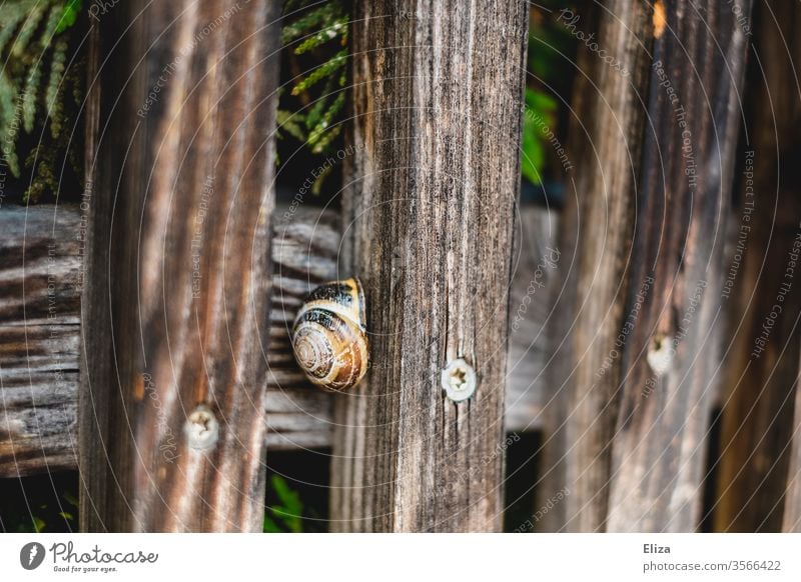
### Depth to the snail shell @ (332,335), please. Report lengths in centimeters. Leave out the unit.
24.7

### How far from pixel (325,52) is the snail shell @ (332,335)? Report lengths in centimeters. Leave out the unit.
7.7

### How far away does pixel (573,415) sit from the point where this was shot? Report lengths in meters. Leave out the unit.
0.318

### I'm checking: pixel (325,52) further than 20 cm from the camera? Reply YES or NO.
YES

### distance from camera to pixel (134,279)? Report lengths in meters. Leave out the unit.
0.236

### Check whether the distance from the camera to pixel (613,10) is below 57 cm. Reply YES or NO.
YES

